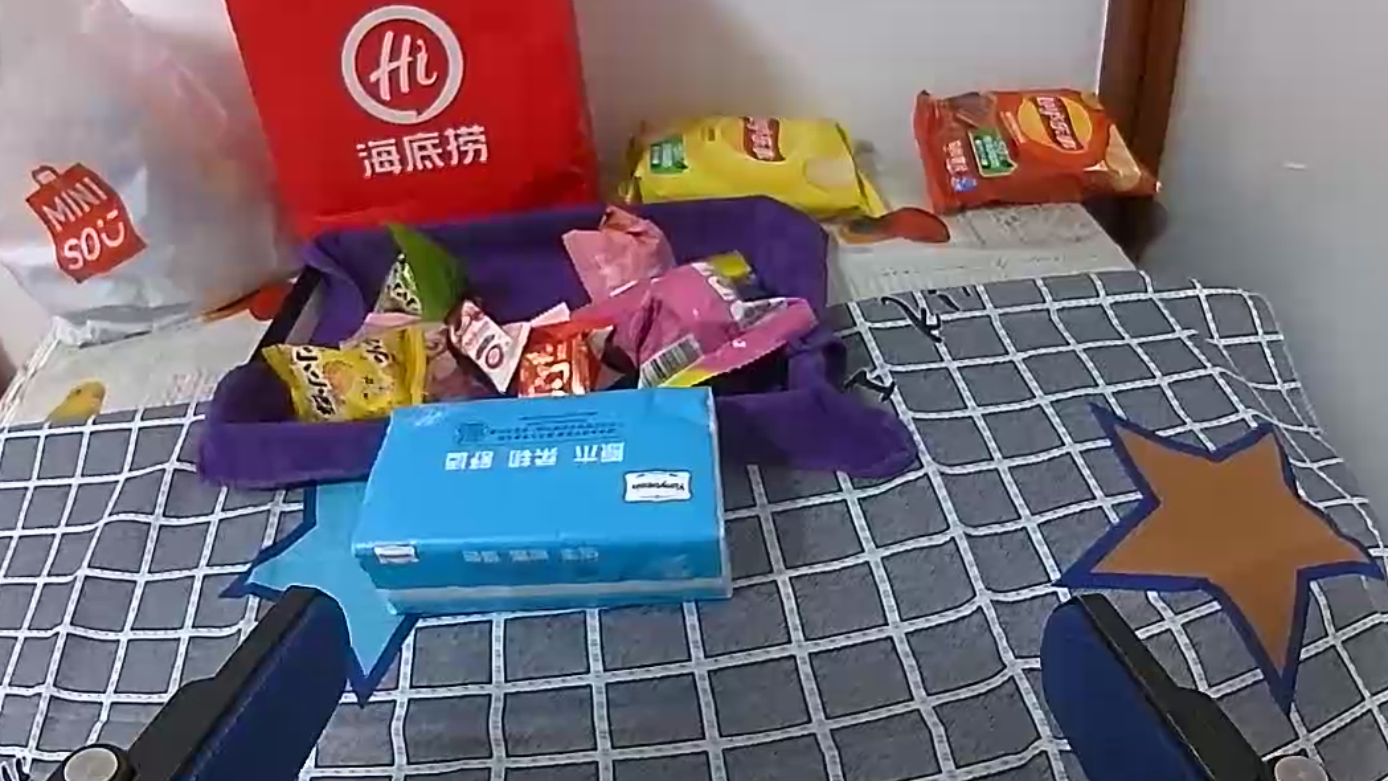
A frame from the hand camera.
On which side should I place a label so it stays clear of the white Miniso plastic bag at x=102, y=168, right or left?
right
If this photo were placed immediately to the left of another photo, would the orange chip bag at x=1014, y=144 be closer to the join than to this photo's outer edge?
yes
